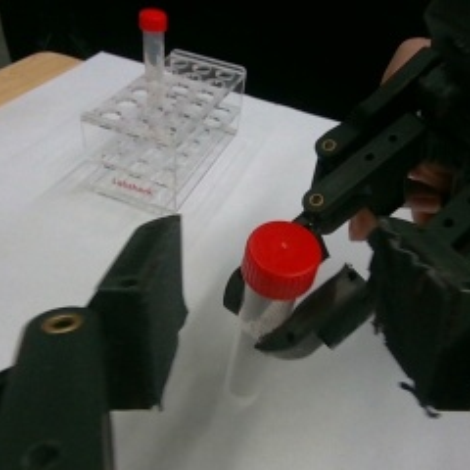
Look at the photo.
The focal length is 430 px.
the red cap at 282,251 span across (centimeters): 2.0
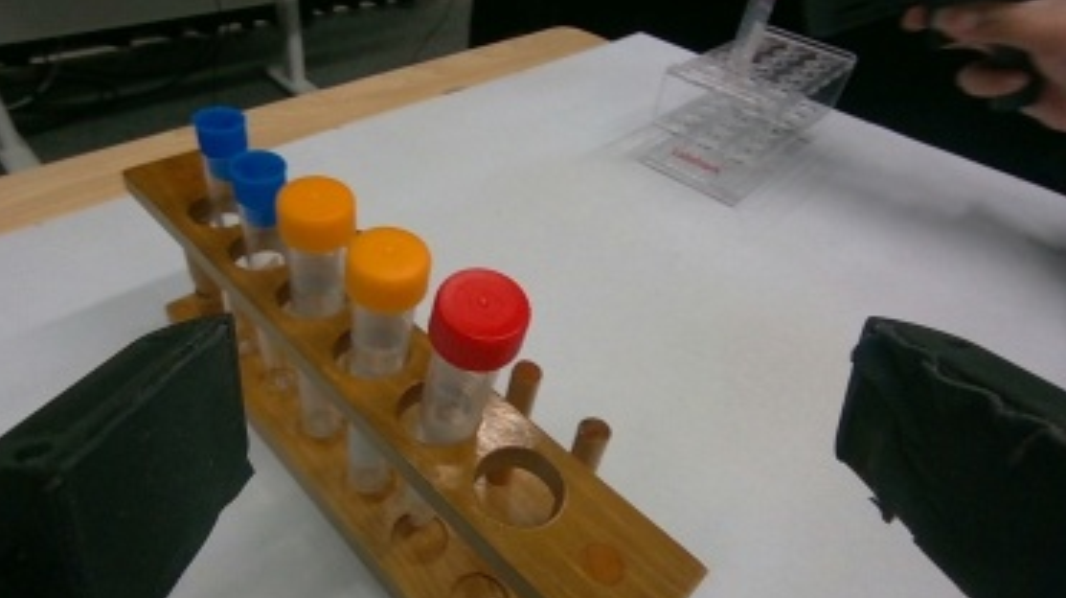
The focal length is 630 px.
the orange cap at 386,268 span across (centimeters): 2.0
